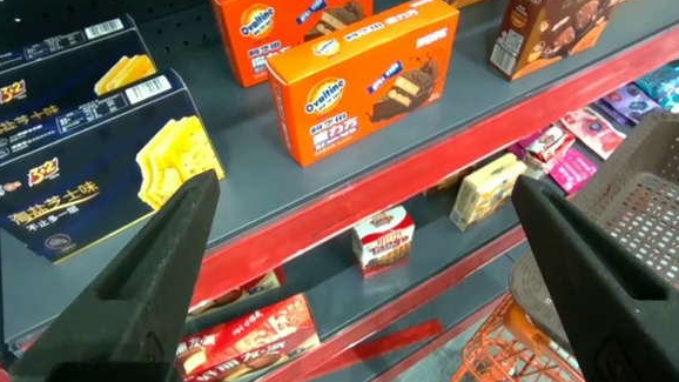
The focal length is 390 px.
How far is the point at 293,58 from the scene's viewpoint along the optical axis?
11.94 inches

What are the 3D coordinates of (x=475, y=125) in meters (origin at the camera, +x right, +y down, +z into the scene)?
(0.140, -0.068, 0.396)

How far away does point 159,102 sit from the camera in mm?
274

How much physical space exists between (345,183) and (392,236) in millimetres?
340

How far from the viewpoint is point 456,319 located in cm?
111.1

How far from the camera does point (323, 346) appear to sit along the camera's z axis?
686 millimetres

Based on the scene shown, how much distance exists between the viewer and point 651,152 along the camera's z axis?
1.621 ft

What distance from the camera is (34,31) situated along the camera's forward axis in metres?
0.44

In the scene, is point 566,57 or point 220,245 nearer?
point 220,245

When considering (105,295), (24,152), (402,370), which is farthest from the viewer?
(402,370)

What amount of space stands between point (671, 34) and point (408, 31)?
0.40 metres

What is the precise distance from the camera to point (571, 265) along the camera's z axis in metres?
0.09

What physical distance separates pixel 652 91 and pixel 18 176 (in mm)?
1278

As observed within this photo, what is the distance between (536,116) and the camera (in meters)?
0.43

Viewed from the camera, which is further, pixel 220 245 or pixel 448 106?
pixel 448 106

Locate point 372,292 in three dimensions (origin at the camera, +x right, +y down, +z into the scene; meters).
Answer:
(0.064, 0.194, 0.734)

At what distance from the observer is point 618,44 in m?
0.46

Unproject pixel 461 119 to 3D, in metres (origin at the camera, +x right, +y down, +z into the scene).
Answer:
(0.126, -0.074, 0.397)

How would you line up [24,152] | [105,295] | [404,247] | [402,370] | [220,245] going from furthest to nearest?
[402,370] → [404,247] → [220,245] → [24,152] → [105,295]

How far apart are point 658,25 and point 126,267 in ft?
2.10

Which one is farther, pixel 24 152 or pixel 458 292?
pixel 458 292

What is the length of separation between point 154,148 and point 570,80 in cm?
43.8

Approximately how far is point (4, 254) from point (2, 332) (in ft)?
0.24
